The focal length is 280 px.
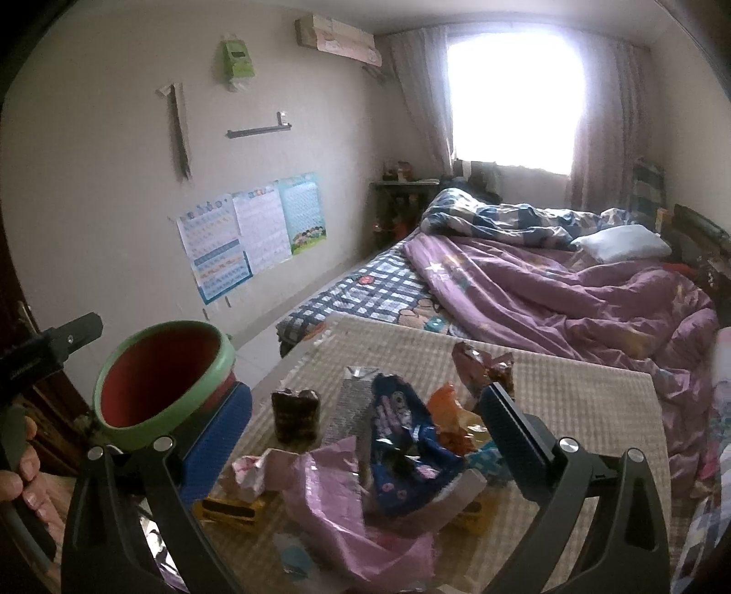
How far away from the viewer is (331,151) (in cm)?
212.0

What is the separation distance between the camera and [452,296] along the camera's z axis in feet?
3.540

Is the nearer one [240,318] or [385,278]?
[385,278]

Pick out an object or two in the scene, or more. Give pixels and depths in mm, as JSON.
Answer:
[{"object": "posters", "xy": [249, 236], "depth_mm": 1690}, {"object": "mat", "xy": [571, 393], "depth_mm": 265}, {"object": "bin", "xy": [160, 379], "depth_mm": 393}]

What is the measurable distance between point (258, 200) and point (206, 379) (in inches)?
66.87

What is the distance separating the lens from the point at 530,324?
2.706ft

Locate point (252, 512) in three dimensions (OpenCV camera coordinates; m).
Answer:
(-0.100, 0.181, 0.184)

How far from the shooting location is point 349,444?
0.631 ft

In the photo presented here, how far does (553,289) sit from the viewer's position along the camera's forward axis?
2.959 ft

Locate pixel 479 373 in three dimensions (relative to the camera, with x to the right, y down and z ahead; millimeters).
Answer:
(106, 61, 246)

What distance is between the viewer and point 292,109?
5.404ft

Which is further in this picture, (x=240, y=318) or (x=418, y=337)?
(x=240, y=318)

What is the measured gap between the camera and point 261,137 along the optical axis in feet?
5.012

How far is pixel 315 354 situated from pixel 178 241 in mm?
1387

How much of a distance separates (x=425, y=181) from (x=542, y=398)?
269.5cm

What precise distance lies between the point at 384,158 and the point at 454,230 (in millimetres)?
1746

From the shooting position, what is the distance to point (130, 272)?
1.063m

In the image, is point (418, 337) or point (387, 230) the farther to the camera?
point (387, 230)
